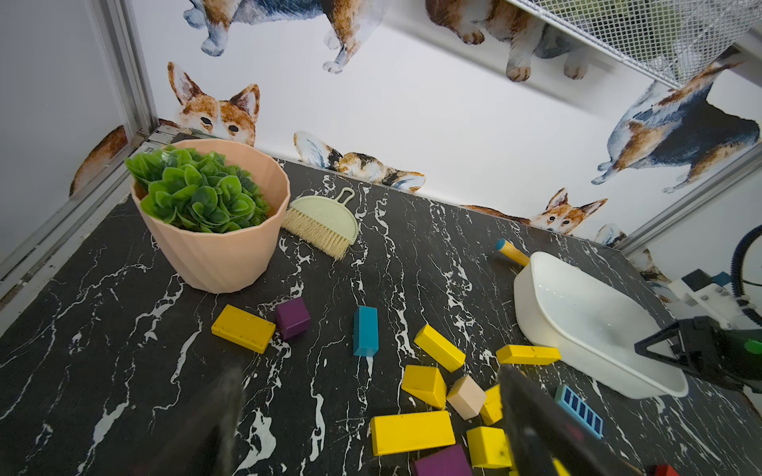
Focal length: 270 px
Q: Before grasping the yellow cube seen at (488,442), does the gripper need to go left? Return a boolean.
A: False
Q: Distance, please: fingertips to the purple block seen at (292,319). Give it in m. Reply in plain English.
A: 0.226 m in a straight line.
Q: Need the left-right offset of the yellow block seen at (411,432) wrt the fingertips. Give it in m. Reply in plain English.
A: Around 0.040 m right.
Q: Looking down the gripper's axis, how far ahead of the tips is the yellow cube seen at (488,442)? Give it in m. Reply in plain English.
A: About 0.095 m, forward only.
